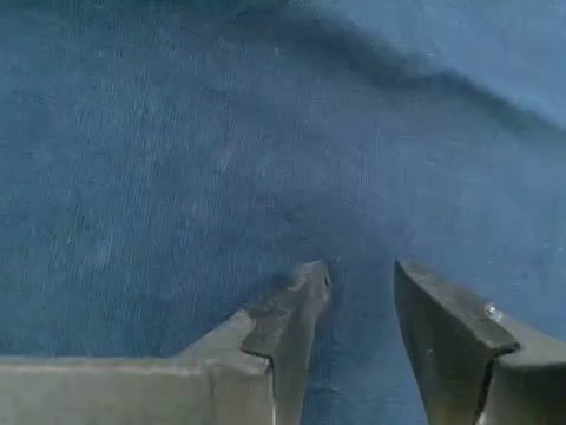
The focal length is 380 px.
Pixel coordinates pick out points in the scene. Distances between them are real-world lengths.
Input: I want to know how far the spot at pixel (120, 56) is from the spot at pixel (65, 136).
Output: It comes to 22 mm.
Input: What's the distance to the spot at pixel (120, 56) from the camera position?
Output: Roughly 91 mm.
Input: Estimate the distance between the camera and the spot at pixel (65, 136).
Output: Estimated at 89 mm.
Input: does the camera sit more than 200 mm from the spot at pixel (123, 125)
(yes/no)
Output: no
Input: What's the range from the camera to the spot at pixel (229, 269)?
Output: 101 mm, roughly.
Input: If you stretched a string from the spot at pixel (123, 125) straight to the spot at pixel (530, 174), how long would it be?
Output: About 131 mm apart.
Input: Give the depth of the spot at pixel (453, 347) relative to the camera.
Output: Maybe 67 mm.
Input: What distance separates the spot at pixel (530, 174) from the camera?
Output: Roughly 129 mm from the viewpoint.
